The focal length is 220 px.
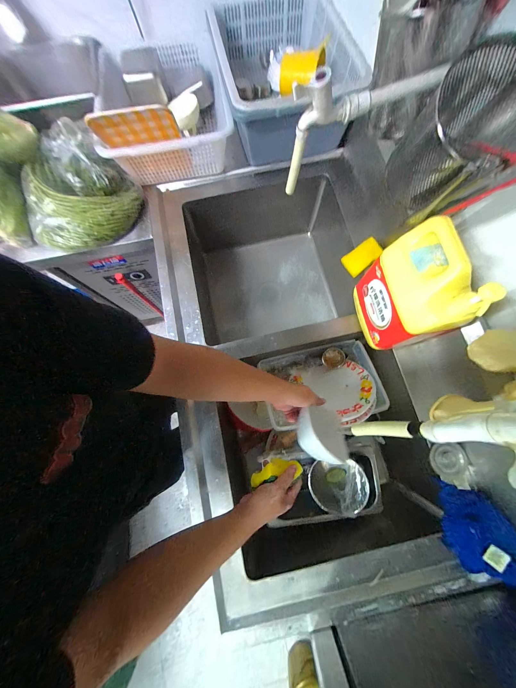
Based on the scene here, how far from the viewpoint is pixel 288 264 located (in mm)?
964

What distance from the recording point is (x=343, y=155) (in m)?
0.766

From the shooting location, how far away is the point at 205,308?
1002mm

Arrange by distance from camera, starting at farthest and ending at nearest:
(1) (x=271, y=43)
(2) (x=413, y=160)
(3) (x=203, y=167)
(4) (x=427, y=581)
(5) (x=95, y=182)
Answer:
(1) (x=271, y=43) > (3) (x=203, y=167) > (5) (x=95, y=182) > (4) (x=427, y=581) > (2) (x=413, y=160)

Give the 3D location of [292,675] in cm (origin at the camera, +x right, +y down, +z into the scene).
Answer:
(15.2, 145.1, 97.5)

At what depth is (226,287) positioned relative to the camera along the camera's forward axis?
38.60 inches

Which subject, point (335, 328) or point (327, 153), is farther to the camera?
point (327, 153)

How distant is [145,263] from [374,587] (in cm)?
113.0

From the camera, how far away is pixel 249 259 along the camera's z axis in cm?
97.0

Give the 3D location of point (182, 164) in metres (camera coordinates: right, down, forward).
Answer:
(-0.232, -0.553, 0.688)

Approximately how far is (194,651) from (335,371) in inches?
63.25

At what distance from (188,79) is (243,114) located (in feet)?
1.776

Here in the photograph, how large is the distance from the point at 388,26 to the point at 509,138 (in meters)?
0.267

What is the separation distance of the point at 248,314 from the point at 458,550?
0.930 metres

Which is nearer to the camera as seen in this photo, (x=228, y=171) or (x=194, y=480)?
(x=194, y=480)

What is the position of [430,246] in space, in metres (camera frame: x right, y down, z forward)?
(0.319, -0.179, 0.410)

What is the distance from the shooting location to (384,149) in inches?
18.77

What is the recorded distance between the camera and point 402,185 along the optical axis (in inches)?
17.81

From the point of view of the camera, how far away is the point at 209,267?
36.63 inches

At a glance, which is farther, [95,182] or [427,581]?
[95,182]

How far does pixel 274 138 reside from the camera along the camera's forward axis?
0.670 m

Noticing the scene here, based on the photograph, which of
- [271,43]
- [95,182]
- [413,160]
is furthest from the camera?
[271,43]

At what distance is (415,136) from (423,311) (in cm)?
30.3
